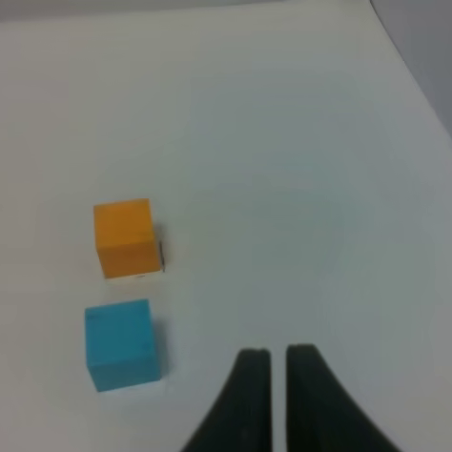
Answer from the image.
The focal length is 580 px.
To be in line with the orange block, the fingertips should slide 8.5 cm to the left.
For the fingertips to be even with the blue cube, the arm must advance 20.4 cm.
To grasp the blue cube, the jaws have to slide left.
